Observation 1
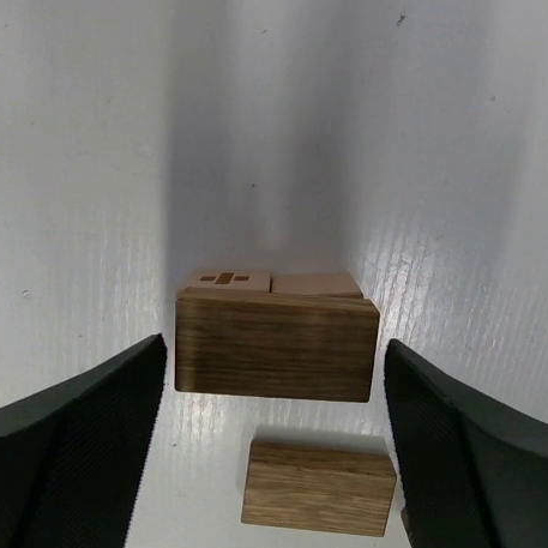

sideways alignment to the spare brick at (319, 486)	right 1.8 centimetres
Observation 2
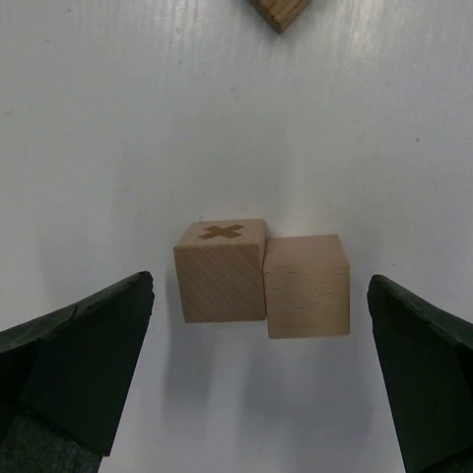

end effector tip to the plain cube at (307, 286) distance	2.4 centimetres
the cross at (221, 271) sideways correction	left 1.2 centimetres
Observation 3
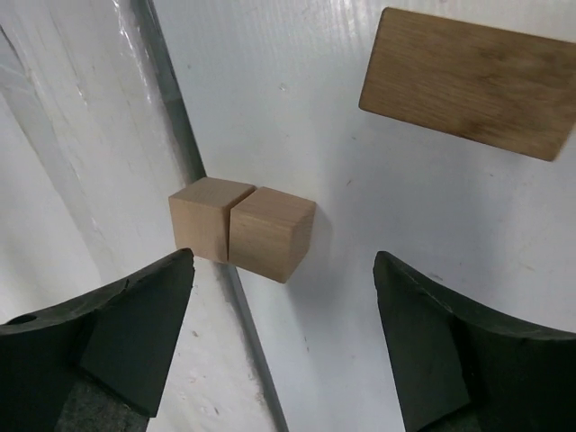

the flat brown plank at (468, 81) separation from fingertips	9.3 centimetres
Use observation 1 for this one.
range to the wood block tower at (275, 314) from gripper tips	1.7 centimetres
